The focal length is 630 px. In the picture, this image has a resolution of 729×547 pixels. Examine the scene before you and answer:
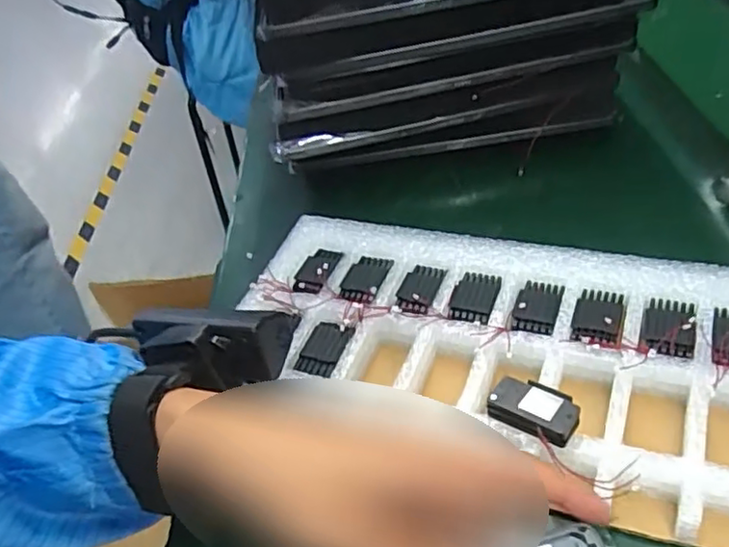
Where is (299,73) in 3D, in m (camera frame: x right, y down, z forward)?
(-0.040, -0.131, 0.424)

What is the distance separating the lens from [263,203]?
0.536 metres

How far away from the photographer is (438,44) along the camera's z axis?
41.6 cm

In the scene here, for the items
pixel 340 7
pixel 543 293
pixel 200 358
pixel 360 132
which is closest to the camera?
pixel 200 358

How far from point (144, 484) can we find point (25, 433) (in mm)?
51

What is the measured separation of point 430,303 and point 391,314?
2.4 centimetres

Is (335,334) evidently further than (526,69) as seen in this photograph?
No

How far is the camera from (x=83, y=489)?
0.277 metres

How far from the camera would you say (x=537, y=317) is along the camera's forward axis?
0.339m

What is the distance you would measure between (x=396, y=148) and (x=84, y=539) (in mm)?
320

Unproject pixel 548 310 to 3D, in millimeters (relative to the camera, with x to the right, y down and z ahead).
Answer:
(102, 20, 341)

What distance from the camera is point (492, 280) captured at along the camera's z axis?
0.370 metres

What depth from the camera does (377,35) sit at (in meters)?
0.410

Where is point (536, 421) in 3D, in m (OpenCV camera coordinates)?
(0.077, 0.066, 0.275)

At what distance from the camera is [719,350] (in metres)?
0.295

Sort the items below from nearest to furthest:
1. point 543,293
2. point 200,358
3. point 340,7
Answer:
point 200,358, point 543,293, point 340,7

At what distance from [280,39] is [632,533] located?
0.344 meters

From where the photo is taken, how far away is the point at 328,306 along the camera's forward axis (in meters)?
0.375

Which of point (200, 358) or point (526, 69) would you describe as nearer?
point (200, 358)

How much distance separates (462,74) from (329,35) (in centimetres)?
9.2

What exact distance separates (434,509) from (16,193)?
3.200 feet

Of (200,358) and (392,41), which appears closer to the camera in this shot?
(200,358)

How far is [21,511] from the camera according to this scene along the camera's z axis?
0.933 ft
